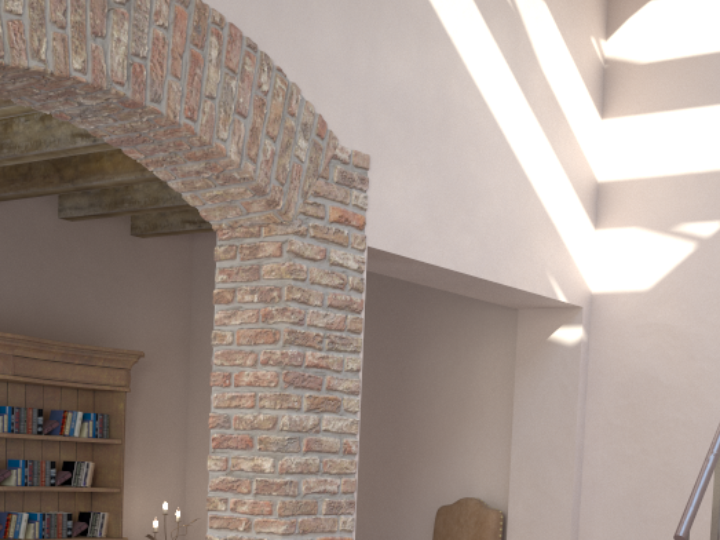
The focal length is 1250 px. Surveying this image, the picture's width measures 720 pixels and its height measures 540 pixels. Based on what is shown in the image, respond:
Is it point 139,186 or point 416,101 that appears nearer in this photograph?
point 416,101

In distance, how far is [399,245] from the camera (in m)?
5.23

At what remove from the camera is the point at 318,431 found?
15.5 feet

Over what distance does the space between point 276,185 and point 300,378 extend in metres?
0.68

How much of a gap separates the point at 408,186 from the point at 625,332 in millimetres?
1692

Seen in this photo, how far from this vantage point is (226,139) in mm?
4471

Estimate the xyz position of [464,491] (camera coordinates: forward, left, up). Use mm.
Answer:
(6810, -571, -1198)

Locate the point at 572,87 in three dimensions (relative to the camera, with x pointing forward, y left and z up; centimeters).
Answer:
(641, -104, 87)

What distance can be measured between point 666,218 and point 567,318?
693 mm

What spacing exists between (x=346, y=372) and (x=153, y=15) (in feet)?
4.74

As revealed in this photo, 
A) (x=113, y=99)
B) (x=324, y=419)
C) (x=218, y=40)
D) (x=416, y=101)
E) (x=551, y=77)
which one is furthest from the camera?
(x=551, y=77)

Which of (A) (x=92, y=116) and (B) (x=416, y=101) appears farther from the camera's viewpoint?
(B) (x=416, y=101)

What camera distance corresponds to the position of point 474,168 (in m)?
5.69

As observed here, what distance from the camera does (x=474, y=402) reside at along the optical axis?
6.86 meters

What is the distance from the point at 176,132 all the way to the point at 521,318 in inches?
110

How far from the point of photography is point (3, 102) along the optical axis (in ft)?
17.3

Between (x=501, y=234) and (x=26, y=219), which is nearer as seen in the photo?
(x=501, y=234)

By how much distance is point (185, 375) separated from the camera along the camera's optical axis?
324 inches

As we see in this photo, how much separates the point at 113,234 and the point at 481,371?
2.46 m

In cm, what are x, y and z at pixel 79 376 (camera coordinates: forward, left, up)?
(723, 158, -61)

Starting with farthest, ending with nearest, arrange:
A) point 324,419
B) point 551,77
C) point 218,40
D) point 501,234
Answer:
point 551,77 → point 501,234 → point 324,419 → point 218,40

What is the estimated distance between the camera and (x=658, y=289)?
248 inches

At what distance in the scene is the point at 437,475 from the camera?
6.94m
